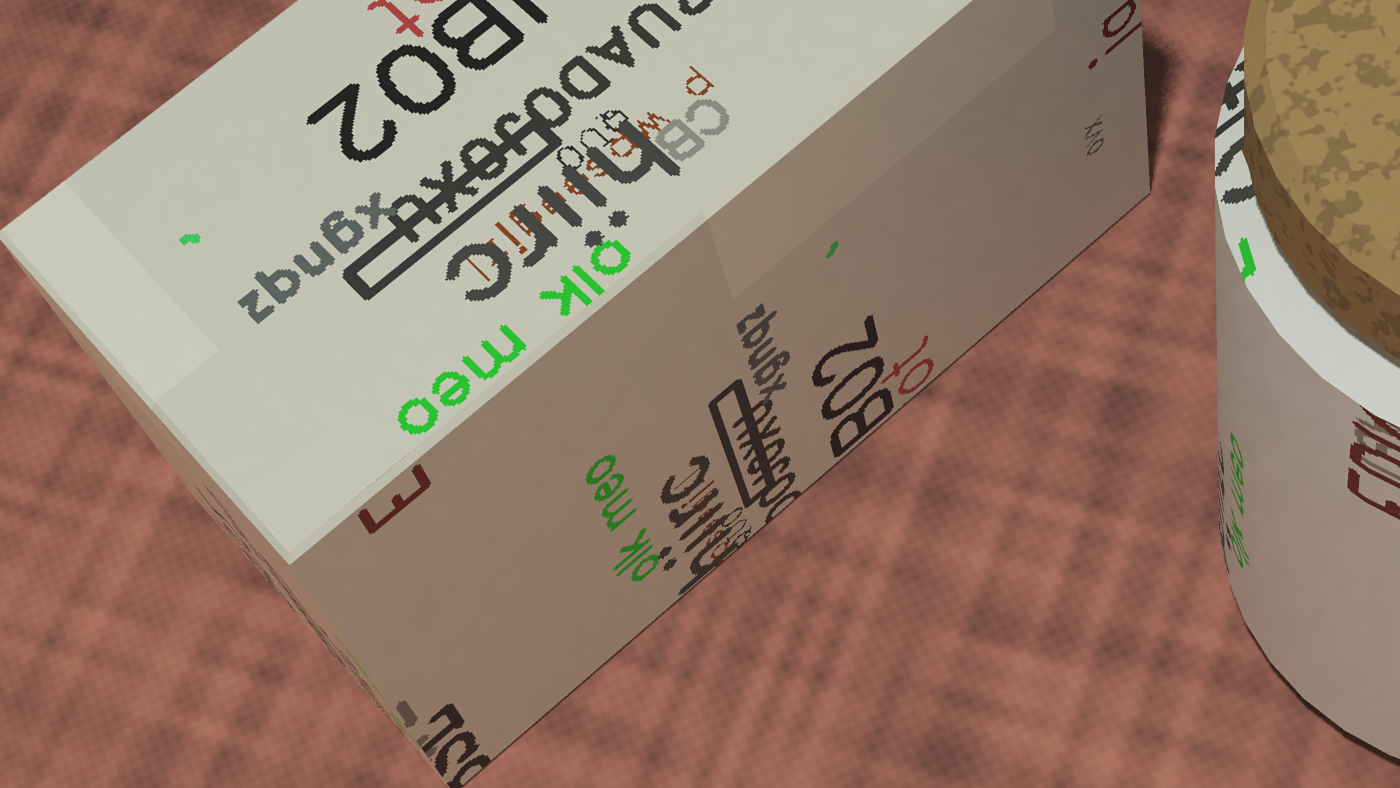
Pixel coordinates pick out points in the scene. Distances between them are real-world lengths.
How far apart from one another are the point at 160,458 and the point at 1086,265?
132 mm

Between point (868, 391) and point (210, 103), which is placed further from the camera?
point (868, 391)

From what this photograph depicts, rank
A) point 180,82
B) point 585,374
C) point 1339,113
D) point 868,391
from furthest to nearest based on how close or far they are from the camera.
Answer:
point 180,82 → point 868,391 → point 585,374 → point 1339,113

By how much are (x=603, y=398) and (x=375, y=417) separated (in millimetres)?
29

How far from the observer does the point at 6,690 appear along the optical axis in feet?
1.195

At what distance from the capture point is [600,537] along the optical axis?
327mm

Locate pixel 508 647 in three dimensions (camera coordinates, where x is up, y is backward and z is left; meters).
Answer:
(-0.031, -0.329, 0.024)

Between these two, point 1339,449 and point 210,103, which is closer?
point 1339,449

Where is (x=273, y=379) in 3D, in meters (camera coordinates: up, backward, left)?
(0.002, -0.295, 0.047)

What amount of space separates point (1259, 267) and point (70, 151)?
0.692ft

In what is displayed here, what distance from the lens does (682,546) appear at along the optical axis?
0.343 meters

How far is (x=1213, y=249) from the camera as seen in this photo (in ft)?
1.196

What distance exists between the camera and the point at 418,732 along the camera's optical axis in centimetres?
32.8

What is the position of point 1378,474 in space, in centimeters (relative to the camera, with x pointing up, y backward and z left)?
(-0.8, -26.2, -6.6)

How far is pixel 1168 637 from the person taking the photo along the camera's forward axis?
1.111ft

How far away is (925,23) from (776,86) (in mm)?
18

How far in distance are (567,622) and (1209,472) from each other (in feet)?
0.282

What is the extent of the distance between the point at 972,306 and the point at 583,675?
0.071m

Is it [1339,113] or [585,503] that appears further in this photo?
[585,503]

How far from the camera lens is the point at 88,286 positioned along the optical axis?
30.6cm

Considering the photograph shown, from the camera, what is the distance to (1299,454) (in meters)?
0.274

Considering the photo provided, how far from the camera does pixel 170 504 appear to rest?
1.226ft

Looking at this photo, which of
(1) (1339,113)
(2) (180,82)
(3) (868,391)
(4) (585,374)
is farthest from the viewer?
(2) (180,82)
